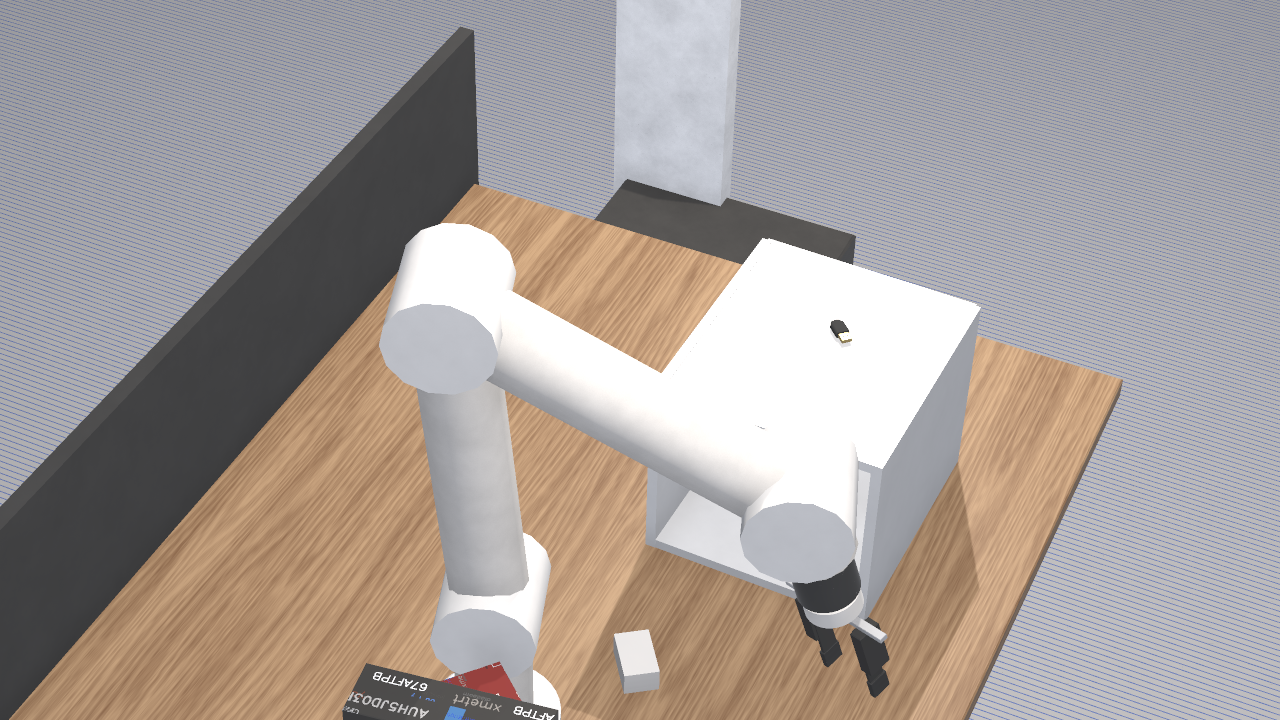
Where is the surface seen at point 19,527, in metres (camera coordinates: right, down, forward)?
(-0.625, 0.169, 2.378)

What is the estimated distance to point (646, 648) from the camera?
2526mm

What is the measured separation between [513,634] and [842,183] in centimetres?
260.0

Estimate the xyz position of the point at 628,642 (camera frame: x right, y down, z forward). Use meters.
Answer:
(-0.012, 0.303, 2.532)

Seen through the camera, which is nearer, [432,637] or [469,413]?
[469,413]

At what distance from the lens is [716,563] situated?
8.686ft

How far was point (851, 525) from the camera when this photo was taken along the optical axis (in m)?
2.134

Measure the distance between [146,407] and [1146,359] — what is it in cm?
234.1

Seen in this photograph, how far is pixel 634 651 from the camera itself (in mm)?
2522

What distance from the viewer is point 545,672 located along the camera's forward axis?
2.535 meters

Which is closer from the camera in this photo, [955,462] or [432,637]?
[432,637]

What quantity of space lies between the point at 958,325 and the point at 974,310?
3.3cm

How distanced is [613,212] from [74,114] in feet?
5.506

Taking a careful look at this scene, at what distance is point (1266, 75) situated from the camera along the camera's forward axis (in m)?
5.078

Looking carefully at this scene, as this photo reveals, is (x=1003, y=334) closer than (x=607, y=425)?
No

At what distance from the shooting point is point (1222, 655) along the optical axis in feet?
12.527

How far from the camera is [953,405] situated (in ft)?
8.762

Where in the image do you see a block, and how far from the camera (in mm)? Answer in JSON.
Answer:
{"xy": [636, 661], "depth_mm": 2512}
